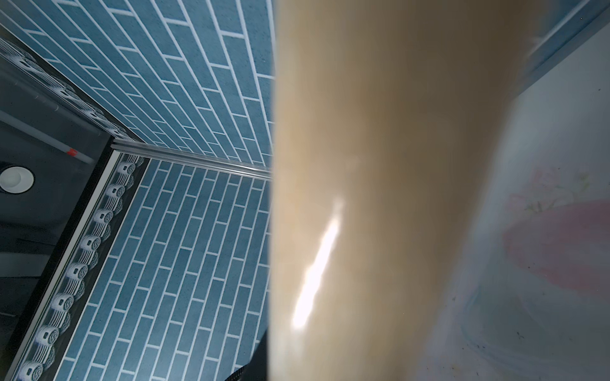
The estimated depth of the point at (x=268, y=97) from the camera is 43.1 centimetres.
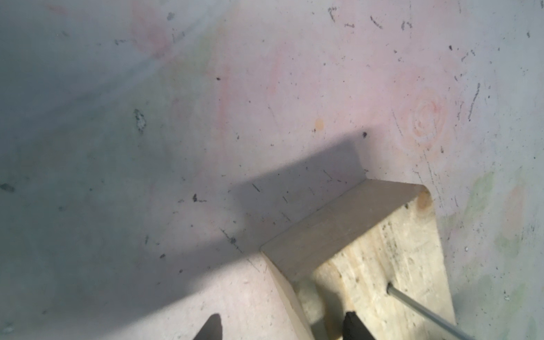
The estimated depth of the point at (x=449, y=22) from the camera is 16.0 centimetres.
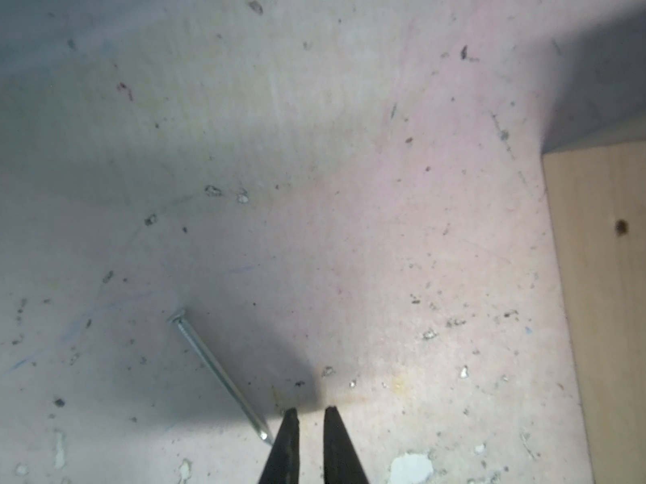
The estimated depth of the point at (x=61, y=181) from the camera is 7.7 centimetres.
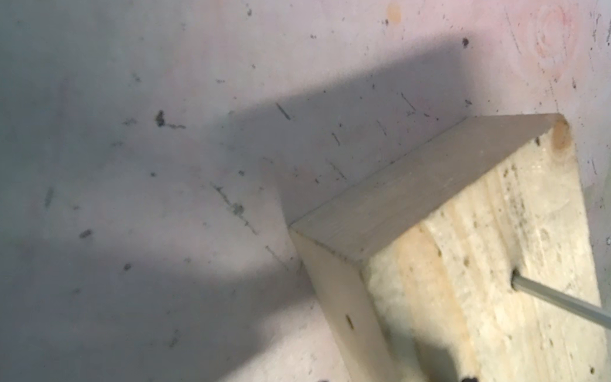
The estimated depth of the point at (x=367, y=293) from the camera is 8.0 centimetres.
